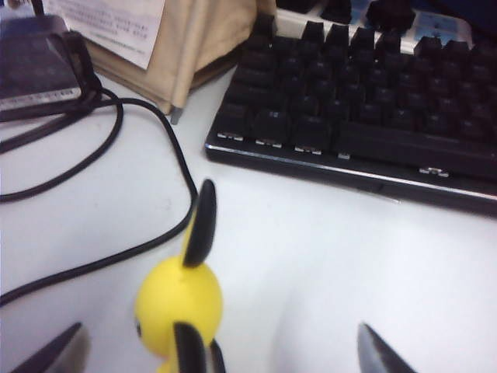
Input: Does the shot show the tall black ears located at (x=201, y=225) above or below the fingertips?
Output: above
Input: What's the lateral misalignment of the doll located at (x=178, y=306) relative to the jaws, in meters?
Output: left: 0.014 meters
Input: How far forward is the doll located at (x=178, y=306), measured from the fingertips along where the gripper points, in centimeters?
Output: 1.2 centimeters
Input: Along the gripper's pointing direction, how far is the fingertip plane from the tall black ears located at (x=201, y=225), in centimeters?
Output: 2.6 centimeters
